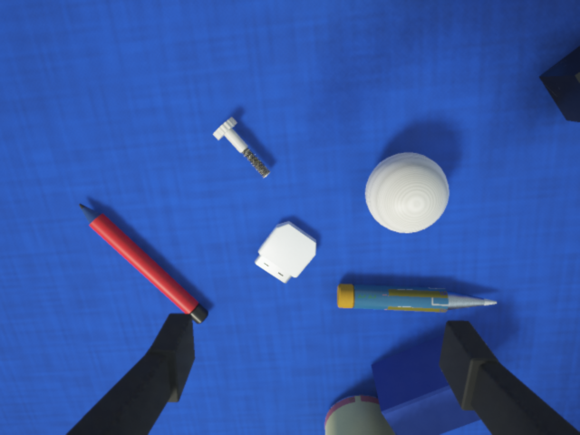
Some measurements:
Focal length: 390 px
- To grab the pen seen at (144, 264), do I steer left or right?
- left
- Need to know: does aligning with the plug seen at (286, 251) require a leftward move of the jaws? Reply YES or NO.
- YES
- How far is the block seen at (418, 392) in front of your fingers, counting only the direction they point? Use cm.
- 7.0 cm
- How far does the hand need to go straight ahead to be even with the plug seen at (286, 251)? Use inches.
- 4.1 in
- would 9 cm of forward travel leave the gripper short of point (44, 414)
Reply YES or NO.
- YES
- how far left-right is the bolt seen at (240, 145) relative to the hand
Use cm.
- 3.9 cm to the left
